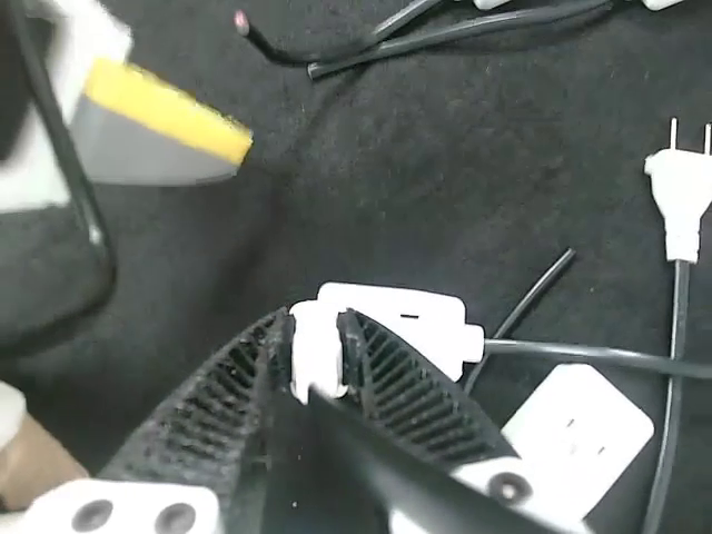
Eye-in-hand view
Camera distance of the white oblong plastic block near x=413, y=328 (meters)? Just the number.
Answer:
0.160
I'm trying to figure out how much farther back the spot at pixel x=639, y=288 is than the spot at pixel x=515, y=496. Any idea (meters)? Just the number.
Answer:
0.104
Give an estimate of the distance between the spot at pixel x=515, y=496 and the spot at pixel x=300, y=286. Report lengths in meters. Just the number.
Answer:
0.121
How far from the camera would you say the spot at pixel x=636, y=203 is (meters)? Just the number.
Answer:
0.187
